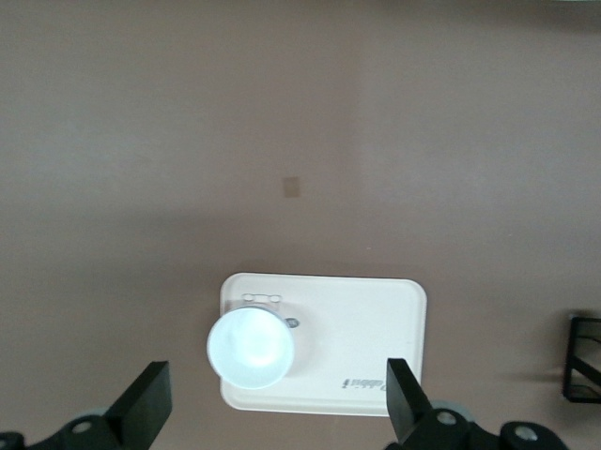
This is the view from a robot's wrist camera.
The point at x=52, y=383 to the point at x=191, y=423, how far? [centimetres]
23.4 centimetres.
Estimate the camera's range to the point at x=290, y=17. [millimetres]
509 millimetres.
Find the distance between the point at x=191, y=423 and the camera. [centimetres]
58.4 centimetres.
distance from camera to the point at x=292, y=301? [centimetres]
55.3 centimetres.
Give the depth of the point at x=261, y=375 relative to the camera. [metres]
0.530 metres.
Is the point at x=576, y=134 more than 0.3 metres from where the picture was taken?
Yes.
